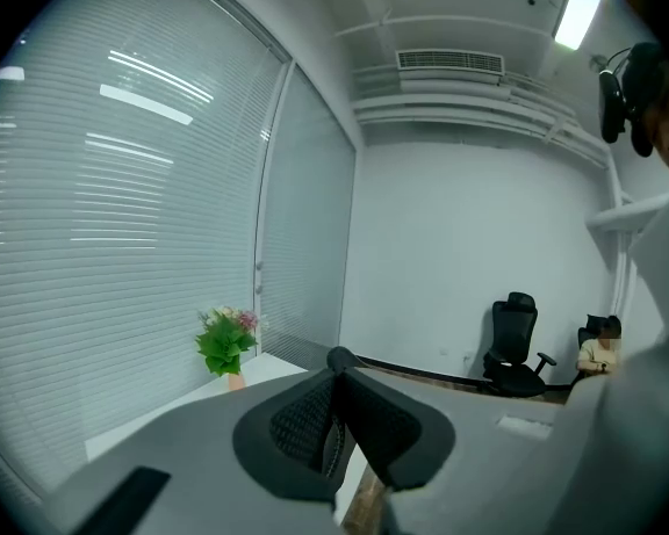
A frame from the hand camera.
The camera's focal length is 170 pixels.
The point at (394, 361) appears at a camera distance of 176.3 centimetres.
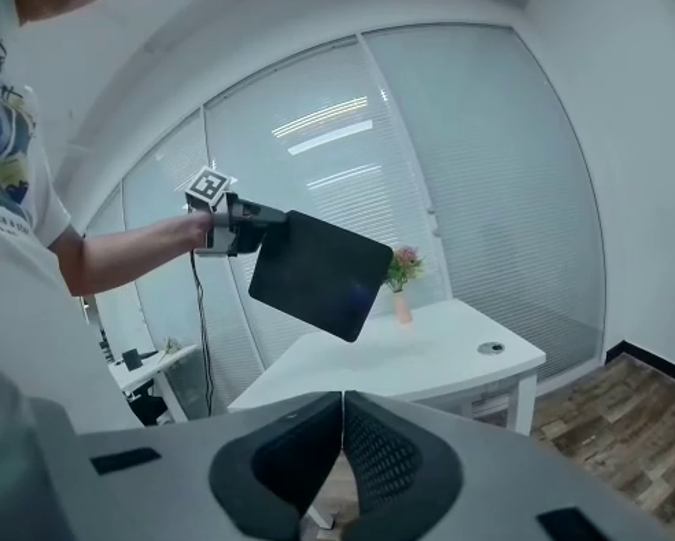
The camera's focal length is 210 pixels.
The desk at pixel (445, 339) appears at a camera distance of 54.8 centimetres.
